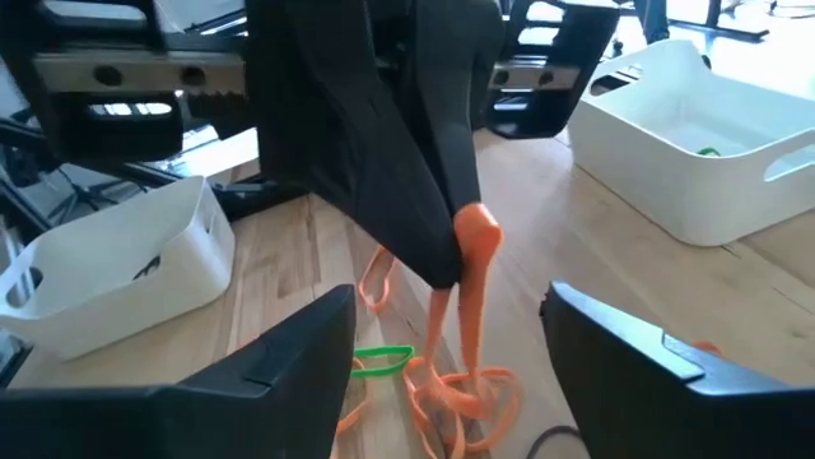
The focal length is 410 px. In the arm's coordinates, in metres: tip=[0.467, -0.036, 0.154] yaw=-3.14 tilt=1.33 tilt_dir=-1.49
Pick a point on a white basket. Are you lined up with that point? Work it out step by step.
White basket: at (762, 115)
Spot straight below the gripper: (455, 300)
Offset right in the picture: about 0.257 m
Offset up in the picture: about 0.261 m
Picture right, in the arm's axes = (cos(yaw), sin(yaw)) = (cos(-3.14), sin(-3.14)) = (-1.000, -0.002)
Picture up, in the arm's axes = (-sin(yaw), cos(yaw)) = (0.002, -1.000)
Move = offset right * picture right + offset up * picture up = 0.257 * (-1.000, -0.002) + 0.261 * (0.002, -1.000) = (-0.256, -0.262) m
New position = tip + move = (0.467, -0.036) + (-0.256, -0.262) = (0.211, -0.298) m
Distance to move = sqrt((-0.256)^2 + (-0.262)^2) = 0.366 m
Lined up (within 0.02 m)? 0.366 >= 0.02, so no
